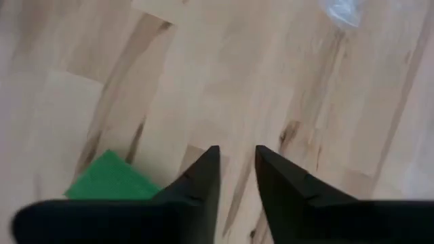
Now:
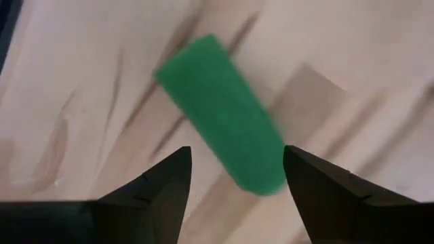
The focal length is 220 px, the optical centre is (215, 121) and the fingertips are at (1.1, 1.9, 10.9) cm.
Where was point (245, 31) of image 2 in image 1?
[137, 138]
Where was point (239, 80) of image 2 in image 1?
[139, 176]
